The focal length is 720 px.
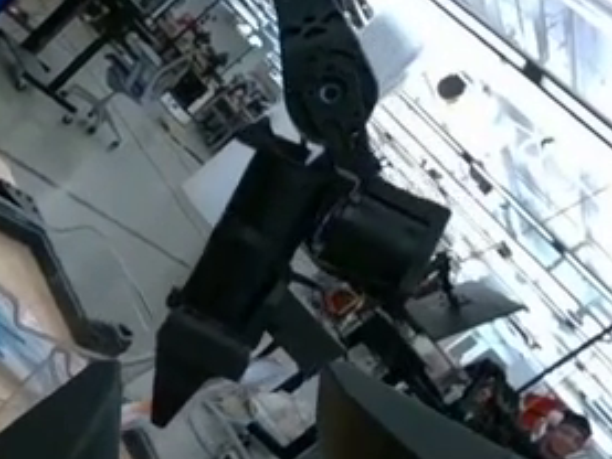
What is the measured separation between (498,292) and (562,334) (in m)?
1.18

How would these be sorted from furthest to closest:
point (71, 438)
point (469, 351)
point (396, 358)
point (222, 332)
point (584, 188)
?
point (584, 188) > point (469, 351) > point (396, 358) > point (222, 332) > point (71, 438)

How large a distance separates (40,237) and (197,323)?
0.47 m

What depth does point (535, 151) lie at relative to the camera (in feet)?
17.22

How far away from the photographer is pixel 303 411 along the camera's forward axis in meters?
3.81

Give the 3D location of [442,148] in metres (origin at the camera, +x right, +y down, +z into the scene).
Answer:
(0.923, -0.559, 5.400)

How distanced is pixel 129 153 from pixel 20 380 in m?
4.55

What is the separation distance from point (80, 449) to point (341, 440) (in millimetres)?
37

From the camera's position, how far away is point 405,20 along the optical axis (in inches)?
213.05

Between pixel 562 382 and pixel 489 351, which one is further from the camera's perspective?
pixel 562 382

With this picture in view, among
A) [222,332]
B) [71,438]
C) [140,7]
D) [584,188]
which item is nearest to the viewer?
[71,438]

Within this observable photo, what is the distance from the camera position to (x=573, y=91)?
5099 mm

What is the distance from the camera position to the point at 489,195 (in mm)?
5298

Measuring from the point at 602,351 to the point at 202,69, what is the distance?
303.5 cm

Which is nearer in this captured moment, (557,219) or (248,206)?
(248,206)

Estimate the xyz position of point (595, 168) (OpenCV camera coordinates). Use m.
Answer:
(1.803, -0.378, 5.105)

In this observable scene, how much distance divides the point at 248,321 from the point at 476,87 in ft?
16.82

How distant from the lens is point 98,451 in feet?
0.26

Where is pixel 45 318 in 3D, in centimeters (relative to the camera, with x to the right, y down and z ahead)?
(-27.1, 9.3, 71.2)

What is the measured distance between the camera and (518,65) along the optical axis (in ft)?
16.93

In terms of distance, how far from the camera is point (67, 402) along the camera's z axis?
8.3cm

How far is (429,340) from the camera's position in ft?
12.35

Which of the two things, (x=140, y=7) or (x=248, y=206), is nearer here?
(x=248, y=206)
